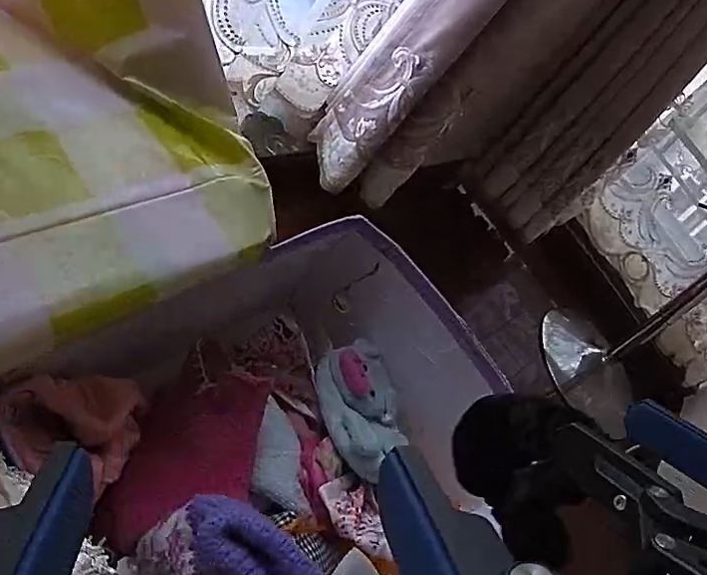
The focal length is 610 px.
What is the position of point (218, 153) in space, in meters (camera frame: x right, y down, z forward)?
(-0.079, -0.080, 0.356)

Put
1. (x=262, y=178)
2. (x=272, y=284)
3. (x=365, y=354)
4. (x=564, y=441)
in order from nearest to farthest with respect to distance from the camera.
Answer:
1. (x=564, y=441)
2. (x=262, y=178)
3. (x=272, y=284)
4. (x=365, y=354)

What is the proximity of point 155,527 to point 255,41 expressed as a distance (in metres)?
1.036

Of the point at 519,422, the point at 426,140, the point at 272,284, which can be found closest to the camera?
the point at 519,422

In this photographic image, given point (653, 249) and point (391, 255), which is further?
point (653, 249)

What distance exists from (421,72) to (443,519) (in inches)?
44.54

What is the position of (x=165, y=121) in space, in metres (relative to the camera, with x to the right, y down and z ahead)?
(-0.110, -0.101, 0.347)

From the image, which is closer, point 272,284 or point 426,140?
point 272,284

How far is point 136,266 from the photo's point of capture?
275 mm

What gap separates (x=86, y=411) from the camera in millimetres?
281

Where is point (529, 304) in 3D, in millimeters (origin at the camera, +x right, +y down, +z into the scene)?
(532, 49, 1800)

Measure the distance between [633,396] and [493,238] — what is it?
26.75 inches

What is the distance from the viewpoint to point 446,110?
3.939ft

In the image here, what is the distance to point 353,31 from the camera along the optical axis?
1.220m

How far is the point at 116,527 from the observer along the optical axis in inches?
11.13

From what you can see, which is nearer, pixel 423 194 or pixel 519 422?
pixel 519 422

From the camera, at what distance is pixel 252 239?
33.2cm

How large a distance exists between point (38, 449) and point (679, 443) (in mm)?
284

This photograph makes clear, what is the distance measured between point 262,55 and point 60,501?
3.890 feet

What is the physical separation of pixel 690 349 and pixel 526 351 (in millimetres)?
675

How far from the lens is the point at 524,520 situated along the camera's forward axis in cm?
23.1

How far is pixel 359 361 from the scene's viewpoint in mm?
451

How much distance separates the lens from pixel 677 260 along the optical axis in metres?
1.808
